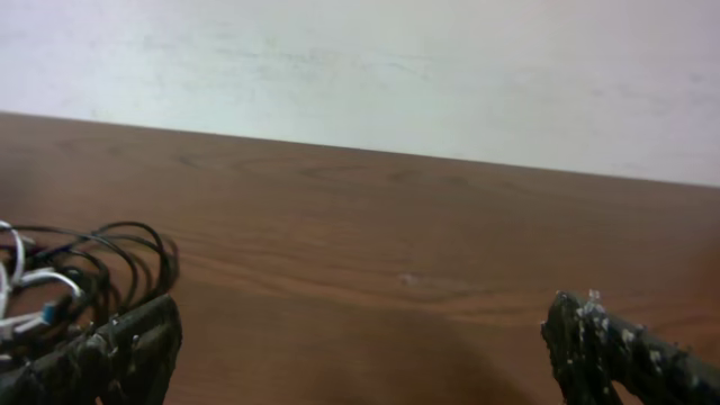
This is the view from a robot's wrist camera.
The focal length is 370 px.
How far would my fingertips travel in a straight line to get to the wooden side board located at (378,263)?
28.2 centimetres
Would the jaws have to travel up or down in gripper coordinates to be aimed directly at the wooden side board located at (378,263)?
down
